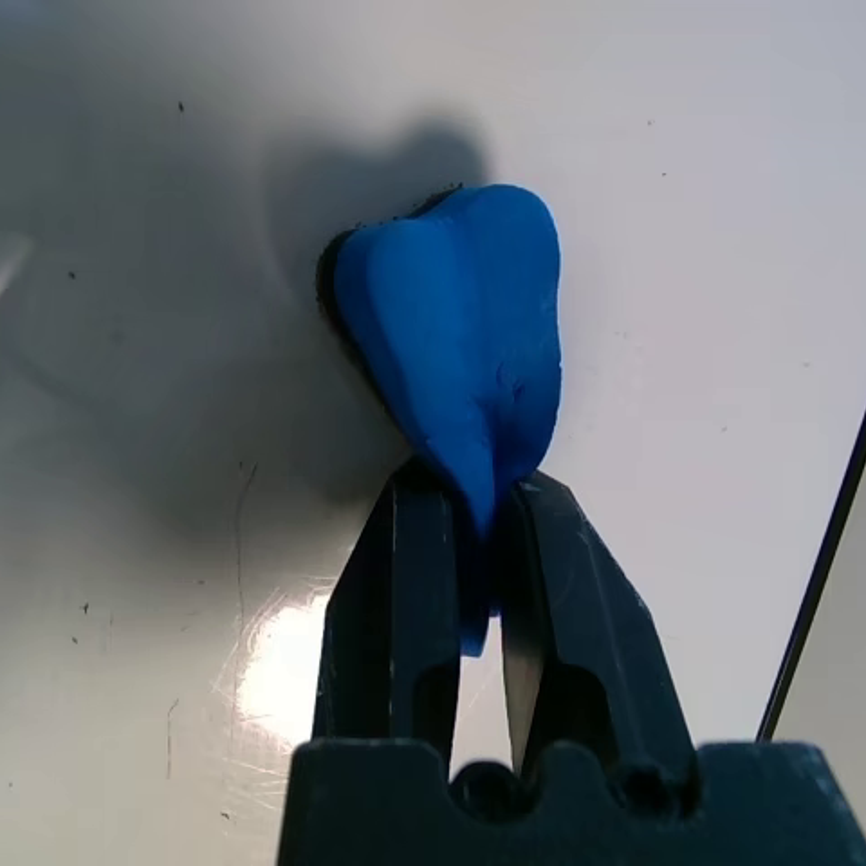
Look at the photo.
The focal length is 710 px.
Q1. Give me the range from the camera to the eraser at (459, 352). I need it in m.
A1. 0.105 m

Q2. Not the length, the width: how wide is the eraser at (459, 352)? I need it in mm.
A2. 31 mm

